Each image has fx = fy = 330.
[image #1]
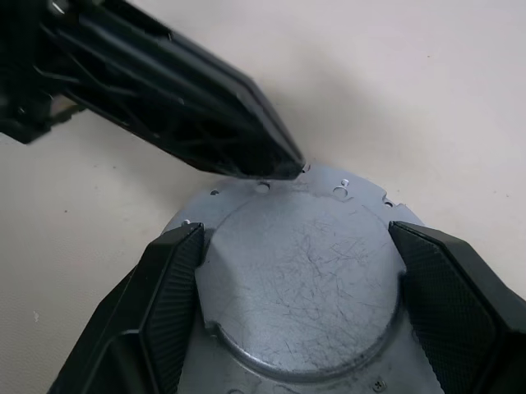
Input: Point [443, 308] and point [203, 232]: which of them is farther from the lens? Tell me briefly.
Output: Point [203, 232] sits farther back.
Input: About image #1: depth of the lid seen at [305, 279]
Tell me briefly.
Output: Roughly 88 millimetres.
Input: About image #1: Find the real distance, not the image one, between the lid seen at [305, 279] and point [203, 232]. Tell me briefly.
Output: About 32 millimetres.
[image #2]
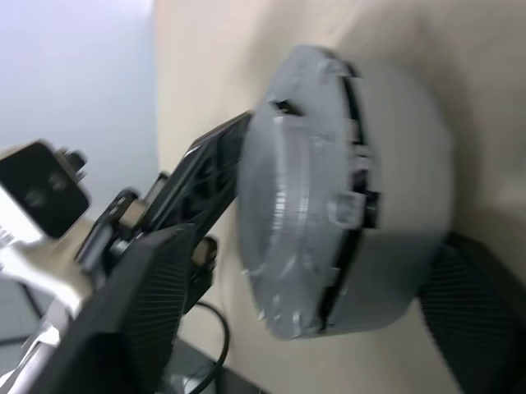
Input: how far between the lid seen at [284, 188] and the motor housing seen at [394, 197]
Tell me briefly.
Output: The distance is about 24 millimetres.
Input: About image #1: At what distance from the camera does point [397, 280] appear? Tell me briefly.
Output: That's 87 millimetres.
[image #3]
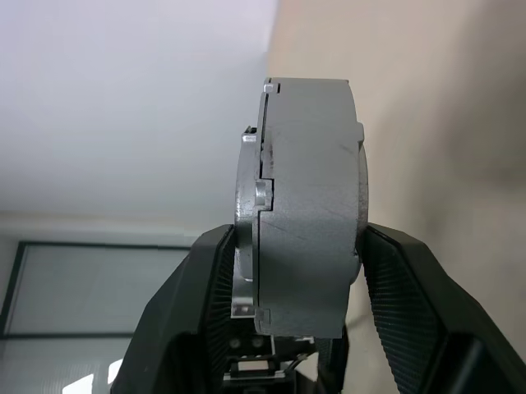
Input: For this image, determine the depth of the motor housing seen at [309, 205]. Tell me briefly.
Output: Roughly 86 millimetres.
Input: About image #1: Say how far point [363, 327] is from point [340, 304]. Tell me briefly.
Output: ~8 millimetres
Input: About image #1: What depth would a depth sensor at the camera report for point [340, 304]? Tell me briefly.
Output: I'd say 84 millimetres.
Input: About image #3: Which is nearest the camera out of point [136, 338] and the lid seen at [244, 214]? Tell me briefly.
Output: Point [136, 338].
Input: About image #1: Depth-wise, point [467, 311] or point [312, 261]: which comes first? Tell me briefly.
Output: Should be point [467, 311].
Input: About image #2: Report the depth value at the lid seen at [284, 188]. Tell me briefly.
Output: I'd estimate 75 millimetres.
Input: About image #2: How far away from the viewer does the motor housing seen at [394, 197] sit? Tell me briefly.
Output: It's roughly 68 millimetres from the lens.
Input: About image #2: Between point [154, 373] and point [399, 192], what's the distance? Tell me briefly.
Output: roughly 66 millimetres
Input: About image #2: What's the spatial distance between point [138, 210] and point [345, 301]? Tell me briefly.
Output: My estimate is 107 millimetres.
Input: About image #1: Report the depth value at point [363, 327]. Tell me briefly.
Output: Estimated at 80 millimetres.
